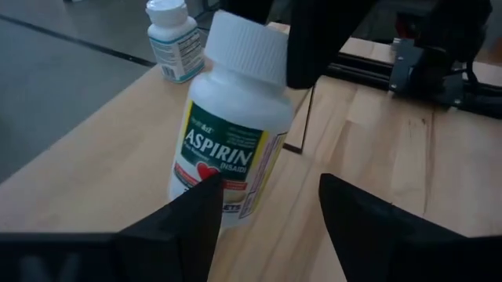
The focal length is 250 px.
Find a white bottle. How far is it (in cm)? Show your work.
Location: (173, 31)
Opposite edges: (152, 44), (198, 34)
Span in pixels = sqrt((198 - 152)^2 + (44 - 34)^2) = 47 px
Real span: about 5.2 cm
Depth = focal length * real span / span in pixels = 250 * 5.2 / 47 = 27.7 cm
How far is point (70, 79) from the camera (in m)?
2.146
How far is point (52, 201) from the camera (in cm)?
20.5
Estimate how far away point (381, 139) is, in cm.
42.9
